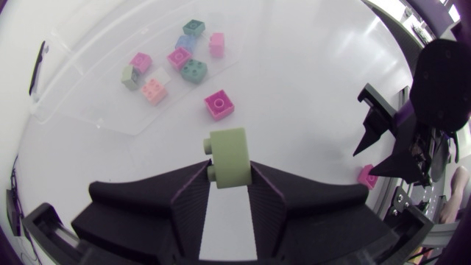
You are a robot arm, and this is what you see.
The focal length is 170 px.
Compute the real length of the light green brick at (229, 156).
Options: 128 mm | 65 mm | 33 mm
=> 33 mm
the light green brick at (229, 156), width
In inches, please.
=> 0.8 in.
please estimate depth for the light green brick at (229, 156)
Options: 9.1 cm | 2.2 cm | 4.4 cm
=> 9.1 cm
